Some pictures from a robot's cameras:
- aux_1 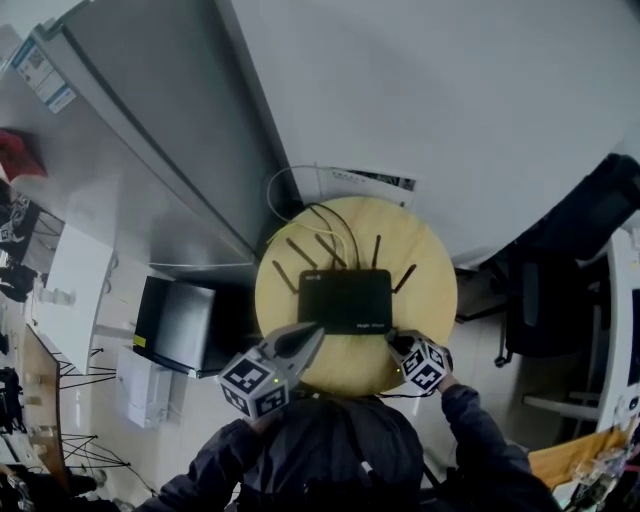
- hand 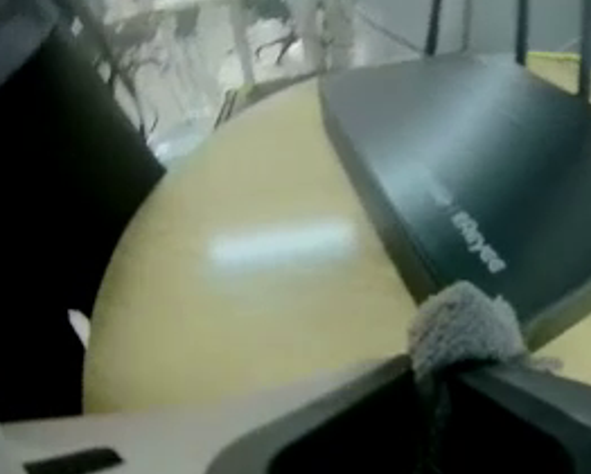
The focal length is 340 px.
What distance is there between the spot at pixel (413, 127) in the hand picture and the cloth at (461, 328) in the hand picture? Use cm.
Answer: Straight line: 15 cm.
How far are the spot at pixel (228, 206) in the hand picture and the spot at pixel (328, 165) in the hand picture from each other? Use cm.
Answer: Approximately 8 cm.
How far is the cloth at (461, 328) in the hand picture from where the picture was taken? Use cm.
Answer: It's 8 cm away.
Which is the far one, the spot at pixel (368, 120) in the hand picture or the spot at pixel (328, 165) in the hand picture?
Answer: The farther one is the spot at pixel (328, 165) in the hand picture.
